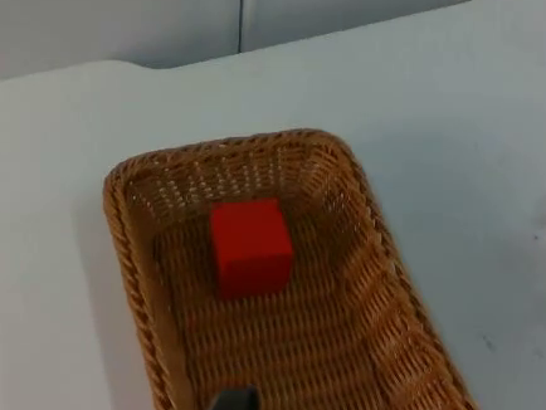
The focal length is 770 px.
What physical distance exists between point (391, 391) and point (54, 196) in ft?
0.997

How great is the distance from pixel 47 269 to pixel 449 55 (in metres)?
0.436

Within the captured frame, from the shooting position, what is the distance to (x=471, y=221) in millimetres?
637

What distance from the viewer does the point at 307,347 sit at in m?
0.535

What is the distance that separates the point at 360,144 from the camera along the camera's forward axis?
26.83 inches

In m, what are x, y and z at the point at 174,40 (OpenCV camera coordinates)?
(-0.094, -0.156, 0.740)

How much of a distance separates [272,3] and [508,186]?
0.284m

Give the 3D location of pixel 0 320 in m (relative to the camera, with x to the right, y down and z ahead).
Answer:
(-0.193, 0.082, 0.547)

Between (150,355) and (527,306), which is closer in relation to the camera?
(150,355)

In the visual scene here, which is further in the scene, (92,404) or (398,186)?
(398,186)

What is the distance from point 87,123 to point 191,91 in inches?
3.91

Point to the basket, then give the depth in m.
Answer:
[432, 377], 0.491 m

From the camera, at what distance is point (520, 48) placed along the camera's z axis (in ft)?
2.558

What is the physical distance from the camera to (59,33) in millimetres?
679

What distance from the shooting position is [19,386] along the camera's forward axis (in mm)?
517

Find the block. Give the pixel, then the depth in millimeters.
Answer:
(250,245), 519 millimeters

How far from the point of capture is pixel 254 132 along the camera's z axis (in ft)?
2.230

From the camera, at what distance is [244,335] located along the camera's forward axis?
0.538 meters

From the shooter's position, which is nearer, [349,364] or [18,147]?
[349,364]
